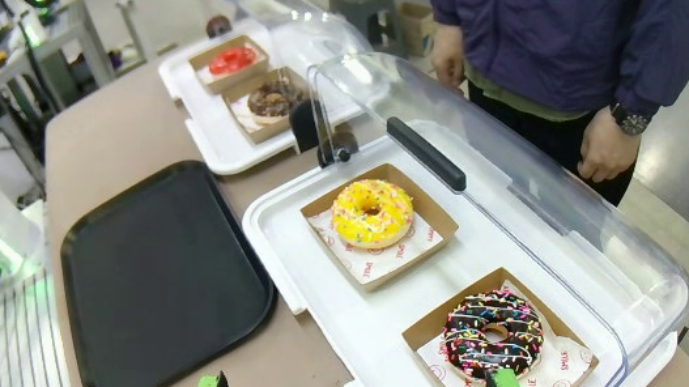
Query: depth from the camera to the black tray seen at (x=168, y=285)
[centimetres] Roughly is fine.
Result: 54
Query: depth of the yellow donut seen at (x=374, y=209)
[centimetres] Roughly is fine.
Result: 55
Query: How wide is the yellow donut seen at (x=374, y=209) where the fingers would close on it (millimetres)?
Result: 92
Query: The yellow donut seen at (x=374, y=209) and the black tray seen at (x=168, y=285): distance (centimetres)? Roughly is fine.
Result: 27
